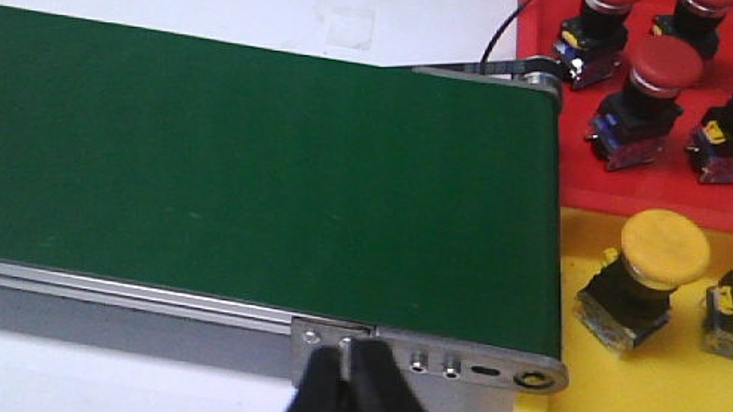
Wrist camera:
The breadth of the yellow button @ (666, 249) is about 3.6 centimeters.
